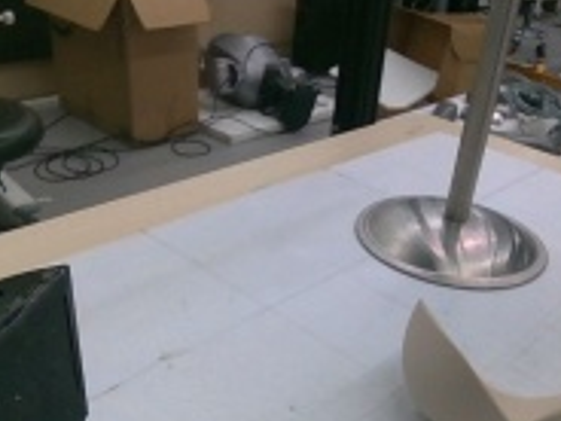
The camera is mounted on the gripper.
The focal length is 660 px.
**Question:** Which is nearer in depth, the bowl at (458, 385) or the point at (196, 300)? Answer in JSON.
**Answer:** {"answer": "bowl at (458, 385)"}

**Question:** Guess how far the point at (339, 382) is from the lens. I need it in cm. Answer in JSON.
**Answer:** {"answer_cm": 35.5}

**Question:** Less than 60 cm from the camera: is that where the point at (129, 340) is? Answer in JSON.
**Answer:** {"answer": true}

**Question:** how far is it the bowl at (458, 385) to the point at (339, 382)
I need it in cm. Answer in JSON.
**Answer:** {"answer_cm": 7.7}

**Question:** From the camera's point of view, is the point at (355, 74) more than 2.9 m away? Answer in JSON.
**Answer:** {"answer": false}

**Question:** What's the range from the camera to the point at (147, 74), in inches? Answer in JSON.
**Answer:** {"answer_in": 88.8}

